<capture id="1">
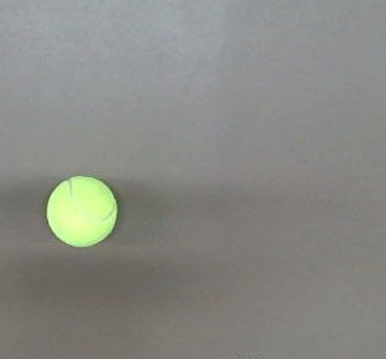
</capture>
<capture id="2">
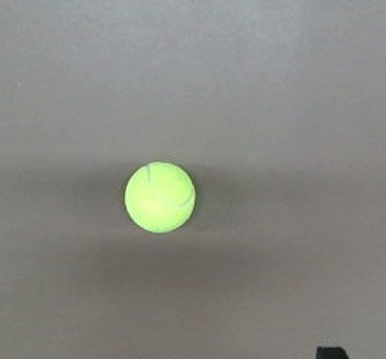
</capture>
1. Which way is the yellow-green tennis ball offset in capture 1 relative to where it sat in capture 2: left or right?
left
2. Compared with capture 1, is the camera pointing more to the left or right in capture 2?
left
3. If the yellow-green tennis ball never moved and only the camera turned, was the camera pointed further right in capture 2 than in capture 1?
no
